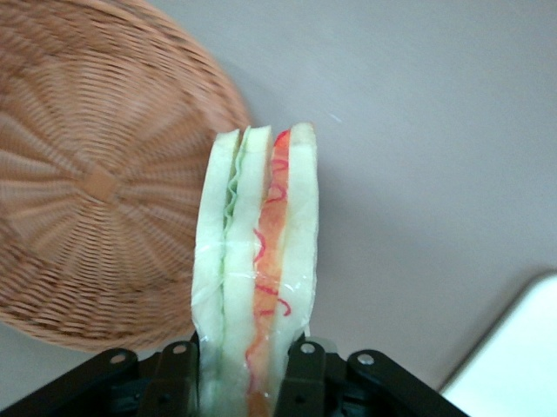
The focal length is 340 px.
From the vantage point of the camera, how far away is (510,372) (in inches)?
13.48

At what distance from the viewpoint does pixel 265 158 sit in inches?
5.98

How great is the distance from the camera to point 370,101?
11.15 inches

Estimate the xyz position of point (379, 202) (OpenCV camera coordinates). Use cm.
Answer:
(9.0, -0.9, 30.6)

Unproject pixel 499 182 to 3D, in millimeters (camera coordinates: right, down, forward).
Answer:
(194, -27, 297)

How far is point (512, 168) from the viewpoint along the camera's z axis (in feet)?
0.961

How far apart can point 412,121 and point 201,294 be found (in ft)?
0.782

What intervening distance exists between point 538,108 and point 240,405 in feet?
1.052

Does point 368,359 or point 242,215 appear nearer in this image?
point 368,359

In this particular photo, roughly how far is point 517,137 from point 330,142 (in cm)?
15.9

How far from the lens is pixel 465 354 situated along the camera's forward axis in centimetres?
34.5

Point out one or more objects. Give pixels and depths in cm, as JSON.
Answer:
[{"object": "sandwich", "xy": [258, 260], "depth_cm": 12.8}]

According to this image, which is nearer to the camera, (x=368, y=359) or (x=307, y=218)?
(x=368, y=359)

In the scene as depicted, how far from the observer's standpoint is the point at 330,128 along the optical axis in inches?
11.43

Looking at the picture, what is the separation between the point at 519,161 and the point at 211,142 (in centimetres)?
26.7

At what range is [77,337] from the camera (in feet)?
0.987

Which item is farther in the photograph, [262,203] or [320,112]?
[320,112]

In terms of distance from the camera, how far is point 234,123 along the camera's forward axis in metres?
0.242
